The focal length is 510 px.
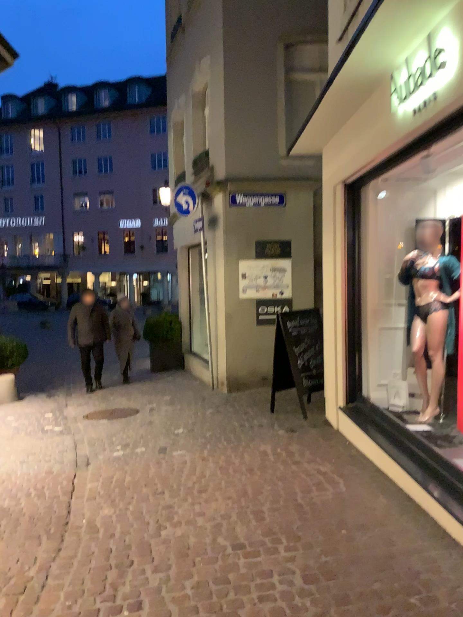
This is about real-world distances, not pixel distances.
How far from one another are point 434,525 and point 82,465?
2.94m

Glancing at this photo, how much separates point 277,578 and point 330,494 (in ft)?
3.70

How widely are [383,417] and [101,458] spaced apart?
2560 millimetres

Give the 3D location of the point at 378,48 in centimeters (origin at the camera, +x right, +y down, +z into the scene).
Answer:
(90, -154, 310)

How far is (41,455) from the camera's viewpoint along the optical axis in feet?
15.9

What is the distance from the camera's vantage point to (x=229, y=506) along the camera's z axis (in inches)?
135

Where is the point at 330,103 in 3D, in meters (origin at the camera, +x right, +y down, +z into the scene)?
(0.81, -1.60, 4.13)

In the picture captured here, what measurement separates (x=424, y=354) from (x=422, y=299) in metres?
0.49

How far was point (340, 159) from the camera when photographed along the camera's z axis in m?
4.75

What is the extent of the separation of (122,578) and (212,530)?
65cm

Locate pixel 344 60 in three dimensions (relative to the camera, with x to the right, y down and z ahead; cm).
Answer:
(74, -156, 331)

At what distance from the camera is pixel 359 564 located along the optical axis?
102 inches

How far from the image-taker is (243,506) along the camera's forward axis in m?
3.43

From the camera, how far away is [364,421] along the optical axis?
457 centimetres

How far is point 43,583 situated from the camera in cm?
259

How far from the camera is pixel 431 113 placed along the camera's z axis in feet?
9.85

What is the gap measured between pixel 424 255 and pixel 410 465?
6.15 ft

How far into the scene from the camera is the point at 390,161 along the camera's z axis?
3879 mm
